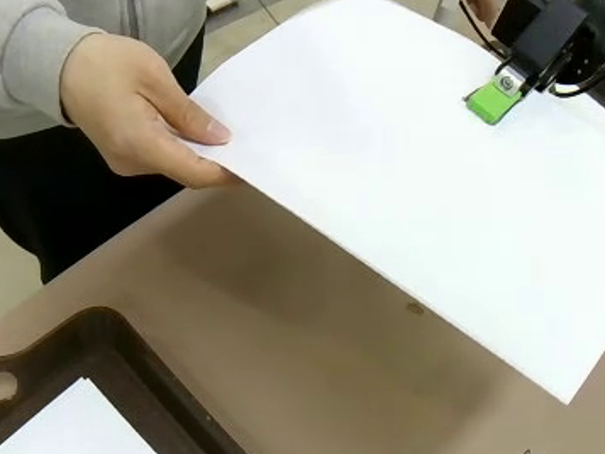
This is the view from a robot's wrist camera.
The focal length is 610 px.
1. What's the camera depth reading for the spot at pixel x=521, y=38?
The spot at pixel x=521, y=38 lies at roughly 39.4 cm from the camera.
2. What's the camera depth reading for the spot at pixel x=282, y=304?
The spot at pixel x=282, y=304 lies at roughly 53.9 cm from the camera.
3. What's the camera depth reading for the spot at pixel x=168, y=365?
The spot at pixel x=168, y=365 lies at roughly 49.1 cm from the camera.
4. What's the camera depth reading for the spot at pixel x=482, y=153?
The spot at pixel x=482, y=153 lies at roughly 40.3 cm from the camera.
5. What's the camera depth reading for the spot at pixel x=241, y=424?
The spot at pixel x=241, y=424 lies at roughly 47.1 cm from the camera.
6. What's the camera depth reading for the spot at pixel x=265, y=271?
The spot at pixel x=265, y=271 lies at roughly 55.5 cm from the camera.
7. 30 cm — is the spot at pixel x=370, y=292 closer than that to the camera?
No
